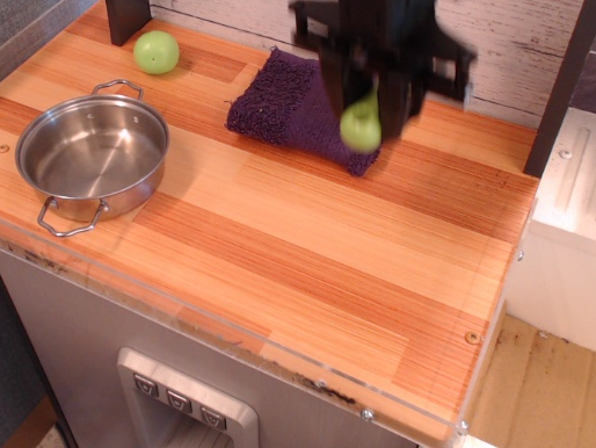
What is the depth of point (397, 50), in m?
0.33
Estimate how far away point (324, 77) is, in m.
0.38
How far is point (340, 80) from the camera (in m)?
0.37
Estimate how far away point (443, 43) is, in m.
0.33
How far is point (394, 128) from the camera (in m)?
0.37
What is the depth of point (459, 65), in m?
0.32
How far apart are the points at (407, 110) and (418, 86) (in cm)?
1.3
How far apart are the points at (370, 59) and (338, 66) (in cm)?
1.7
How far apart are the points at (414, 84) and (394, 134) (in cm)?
3.5
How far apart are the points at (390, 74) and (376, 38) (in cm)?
2.3
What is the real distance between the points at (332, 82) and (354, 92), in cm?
1.9
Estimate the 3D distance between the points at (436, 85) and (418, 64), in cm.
1.3
